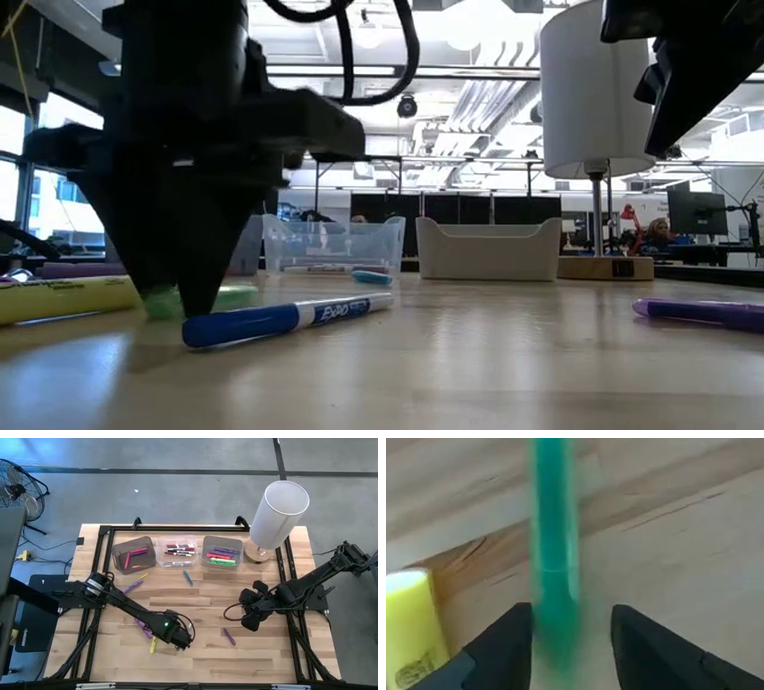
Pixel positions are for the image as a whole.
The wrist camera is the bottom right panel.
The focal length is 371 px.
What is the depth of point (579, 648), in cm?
11.5
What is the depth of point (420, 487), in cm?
10.2
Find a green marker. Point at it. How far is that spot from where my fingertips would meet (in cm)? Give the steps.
Where the fingertips would meet: at (578, 624), depth ≈ 11.0 cm
Green marker: at (551, 545), depth ≈ 10.5 cm
Forward = object depth - fingertip depth = 10.5 - 11.0 = -0.5 cm
Right of the fingertips ≈ -0.8 cm
Down from the fingertips ≈ -2.3 cm
Total distance = sqrt(forward^2 + right^2 + down^2) = sqrt((-0.5)^2 + (-0.8)^2 + (-2.3)^2) = 2.5 cm
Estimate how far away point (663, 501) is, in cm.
10.1
